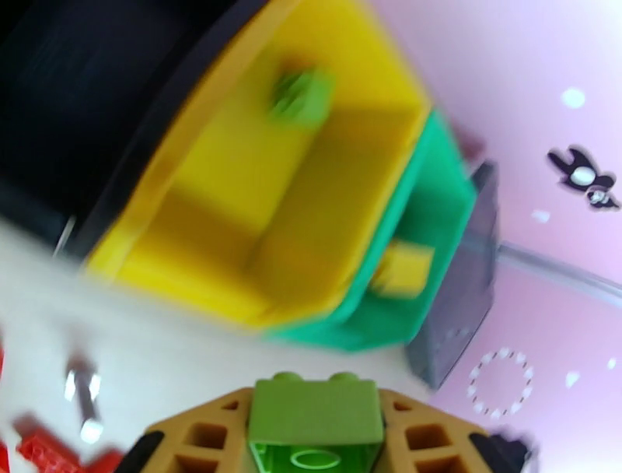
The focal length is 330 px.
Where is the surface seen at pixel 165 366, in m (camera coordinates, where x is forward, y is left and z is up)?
(0.202, 0.106, -0.088)

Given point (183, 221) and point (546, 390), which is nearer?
point (183, 221)

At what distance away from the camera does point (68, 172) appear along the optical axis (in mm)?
128

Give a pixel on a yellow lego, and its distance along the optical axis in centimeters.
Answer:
[401, 268], 22.3 centimeters

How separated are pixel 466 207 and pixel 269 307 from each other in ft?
0.63

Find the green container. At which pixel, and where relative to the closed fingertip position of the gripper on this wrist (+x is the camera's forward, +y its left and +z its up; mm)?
(420,225), offset (197, -94, 64)

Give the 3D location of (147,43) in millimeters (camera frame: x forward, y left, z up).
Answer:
(133, 91, 108)

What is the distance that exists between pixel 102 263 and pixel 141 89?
3.68 inches

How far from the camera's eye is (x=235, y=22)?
0.09 m

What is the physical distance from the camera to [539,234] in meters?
0.53

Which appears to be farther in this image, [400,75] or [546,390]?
[546,390]

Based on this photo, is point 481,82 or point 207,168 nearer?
point 207,168

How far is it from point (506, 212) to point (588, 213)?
0.630 ft

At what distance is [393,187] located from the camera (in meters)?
0.18

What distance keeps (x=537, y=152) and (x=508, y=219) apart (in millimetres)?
278

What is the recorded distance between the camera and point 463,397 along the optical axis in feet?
2.17

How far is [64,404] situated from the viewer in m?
0.15

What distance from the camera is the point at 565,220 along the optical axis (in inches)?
16.09

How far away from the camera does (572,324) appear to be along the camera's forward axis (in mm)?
542

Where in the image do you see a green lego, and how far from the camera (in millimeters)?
[314, 416], 61 millimeters
